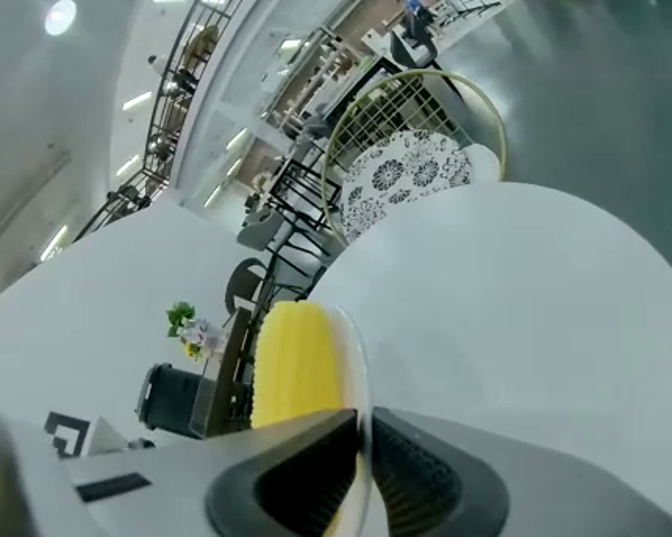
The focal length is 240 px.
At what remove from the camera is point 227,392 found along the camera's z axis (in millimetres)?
874

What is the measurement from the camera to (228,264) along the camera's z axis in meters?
3.167

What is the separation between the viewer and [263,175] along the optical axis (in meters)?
2.477

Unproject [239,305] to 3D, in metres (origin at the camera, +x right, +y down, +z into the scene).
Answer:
(-0.910, 0.331, 2.159)

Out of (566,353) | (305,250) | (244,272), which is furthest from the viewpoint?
(305,250)

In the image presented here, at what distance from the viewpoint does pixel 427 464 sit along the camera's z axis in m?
0.057

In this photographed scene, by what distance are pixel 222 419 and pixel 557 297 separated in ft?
3.551

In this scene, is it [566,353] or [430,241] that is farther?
[430,241]

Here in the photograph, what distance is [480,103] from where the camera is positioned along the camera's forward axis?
1.527 meters

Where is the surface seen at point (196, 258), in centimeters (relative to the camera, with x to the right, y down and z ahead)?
(-185.6, -16.2, 297.5)

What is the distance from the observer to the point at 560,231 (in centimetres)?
12.2

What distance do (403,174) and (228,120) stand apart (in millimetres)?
4700

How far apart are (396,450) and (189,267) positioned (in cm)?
336.6

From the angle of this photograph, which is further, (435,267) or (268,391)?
(435,267)

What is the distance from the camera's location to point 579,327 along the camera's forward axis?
9.0cm

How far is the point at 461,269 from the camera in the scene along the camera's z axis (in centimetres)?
18.6

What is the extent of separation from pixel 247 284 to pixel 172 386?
3.608 feet

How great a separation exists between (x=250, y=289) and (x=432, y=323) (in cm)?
217.5

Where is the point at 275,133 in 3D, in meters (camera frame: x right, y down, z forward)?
(-1.115, -2.429, 4.013)

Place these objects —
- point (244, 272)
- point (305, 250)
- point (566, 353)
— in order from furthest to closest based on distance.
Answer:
1. point (305, 250)
2. point (244, 272)
3. point (566, 353)

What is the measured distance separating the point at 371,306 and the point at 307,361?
0.148 meters

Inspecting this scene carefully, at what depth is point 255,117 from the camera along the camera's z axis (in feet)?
12.627

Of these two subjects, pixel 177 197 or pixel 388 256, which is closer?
pixel 388 256
